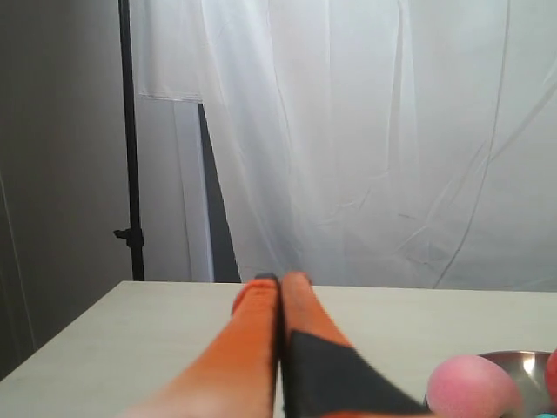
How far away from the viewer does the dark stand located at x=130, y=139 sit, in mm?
826 mm
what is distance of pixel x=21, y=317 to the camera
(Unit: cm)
121.0 cm
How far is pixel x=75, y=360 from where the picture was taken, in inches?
21.6 in
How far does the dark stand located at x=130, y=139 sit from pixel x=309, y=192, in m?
0.361 m
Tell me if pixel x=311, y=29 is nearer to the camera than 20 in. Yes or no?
No
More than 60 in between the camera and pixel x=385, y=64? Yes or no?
No
